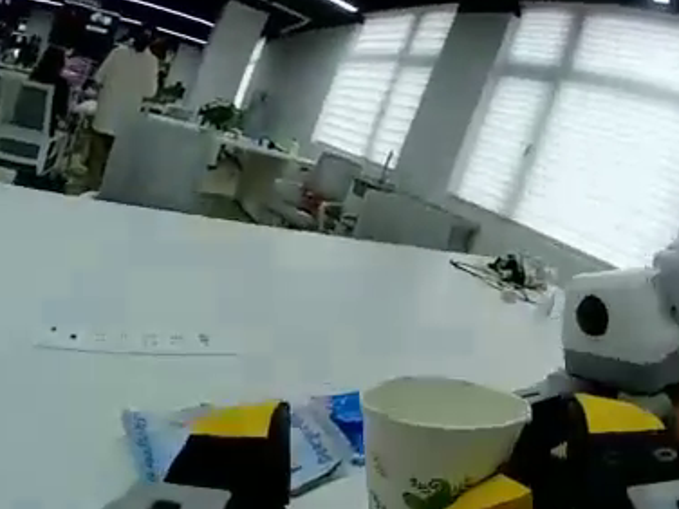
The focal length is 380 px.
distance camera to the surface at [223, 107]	3.38m
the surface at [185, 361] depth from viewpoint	0.46m
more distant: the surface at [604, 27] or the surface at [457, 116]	The surface at [457, 116]
